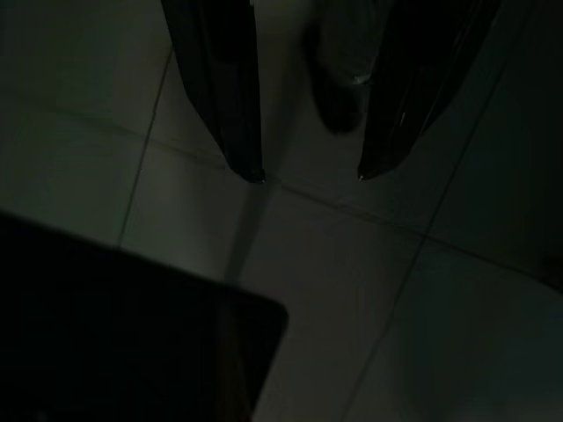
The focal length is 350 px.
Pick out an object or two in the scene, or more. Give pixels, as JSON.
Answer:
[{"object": "dark rug", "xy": [114, 324]}]

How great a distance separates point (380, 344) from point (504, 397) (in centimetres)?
37.1

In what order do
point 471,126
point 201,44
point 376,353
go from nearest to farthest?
point 201,44, point 471,126, point 376,353

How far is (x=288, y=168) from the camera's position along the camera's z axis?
663 millimetres

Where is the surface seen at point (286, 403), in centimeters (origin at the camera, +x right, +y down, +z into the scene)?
(1.0, 43.1, 80.2)

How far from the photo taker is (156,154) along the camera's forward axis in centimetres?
66.9

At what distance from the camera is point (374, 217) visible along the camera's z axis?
0.683 m

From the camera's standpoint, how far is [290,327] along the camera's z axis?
748mm

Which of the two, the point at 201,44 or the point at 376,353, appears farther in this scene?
the point at 376,353

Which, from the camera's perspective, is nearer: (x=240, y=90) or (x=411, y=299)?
(x=240, y=90)

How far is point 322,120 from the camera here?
0.636 metres

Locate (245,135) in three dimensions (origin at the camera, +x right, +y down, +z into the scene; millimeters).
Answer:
(-9, -20, 84)

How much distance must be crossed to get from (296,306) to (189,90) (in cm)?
69.6

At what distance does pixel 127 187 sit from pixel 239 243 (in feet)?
0.809

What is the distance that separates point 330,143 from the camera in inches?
25.46

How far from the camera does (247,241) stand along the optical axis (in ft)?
2.299

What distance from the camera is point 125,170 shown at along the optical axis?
0.678 m

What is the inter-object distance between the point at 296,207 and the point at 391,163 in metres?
0.586
